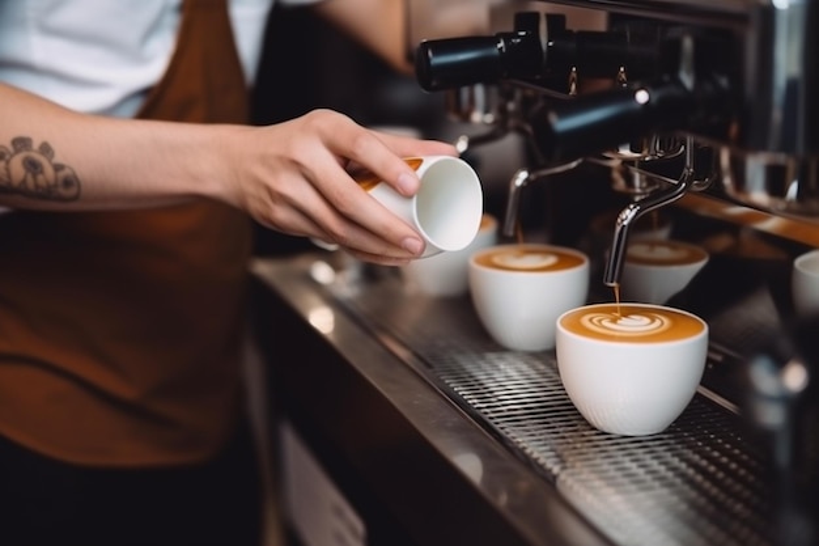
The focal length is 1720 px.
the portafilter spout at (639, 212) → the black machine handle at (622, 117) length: 0.16m
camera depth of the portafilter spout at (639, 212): 1.12m
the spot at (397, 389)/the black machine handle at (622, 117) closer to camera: The black machine handle at (622, 117)
